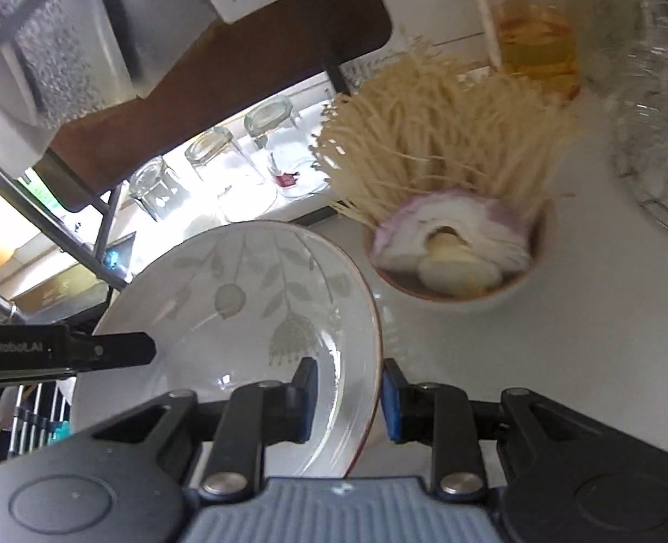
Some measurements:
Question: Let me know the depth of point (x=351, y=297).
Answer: About 159 mm.

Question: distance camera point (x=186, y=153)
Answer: The depth is 367 mm.

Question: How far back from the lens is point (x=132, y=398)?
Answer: I'd say 190 mm.

